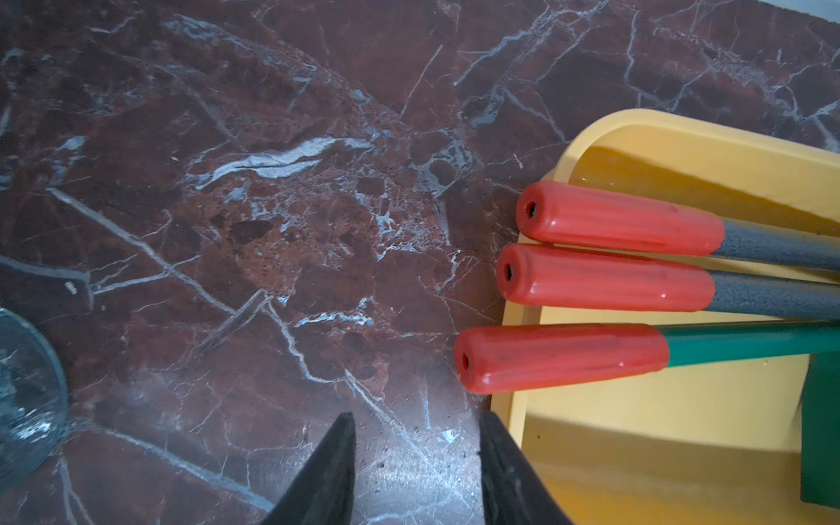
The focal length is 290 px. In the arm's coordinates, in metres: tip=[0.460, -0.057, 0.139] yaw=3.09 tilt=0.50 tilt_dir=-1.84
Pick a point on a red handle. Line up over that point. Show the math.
Red handle: pixel (505, 358)
Spot straight below the gripper: (399, 337)
Error right in the picture ≈ 0.037 m
Error up in the picture ≈ 0.015 m (measured parallel to the ground, though from here the point appears below the landing spot)
Picture right, in the arm's axes = (cos(yaw), sin(yaw)) = (cos(3.09), sin(3.09)) = (-0.999, 0.052)
Picture up, in the arm's axes = (-sin(yaw), cos(yaw)) = (-0.052, -0.999)
Move = error right × picture right + error up × picture up = 0.037 × (-0.999, 0.052) + 0.015 × (-0.052, -0.999) = (-0.038, -0.013) m
Goal = tip + move = (0.460, -0.057) + (-0.038, -0.013) = (0.422, -0.070) m
Length of the move = √((-0.038)² + (-0.013)²) = 0.040 m
Lined up to begin with (within 0.02 m)? 0.040 ≥ 0.02, so no
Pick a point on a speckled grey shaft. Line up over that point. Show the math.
Speckled grey shaft: pixel (754, 241)
Spot straight below the gripper: (399, 337)
Error right in the picture ≈ 0.194 m
Error up in the picture ≈ 0.060 m
Picture right, in the arm's axes = (cos(yaw), sin(yaw)) = (cos(3.09), sin(3.09)) = (-0.999, 0.052)
Picture up, in the arm's axes = (-sin(yaw), cos(yaw)) = (-0.052, -0.999)
Move = error right × picture right + error up × picture up = 0.194 × (-0.999, 0.052) + 0.060 × (-0.052, -0.999) = (-0.197, -0.050) m
Goal = tip + move = (0.460, -0.057) + (-0.197, -0.050) = (0.263, -0.107) m
Length of the move = √((-0.197)² + (-0.050)²) = 0.203 m
Lined up to begin with (within 0.02 m)? 0.203 ≥ 0.02, so no
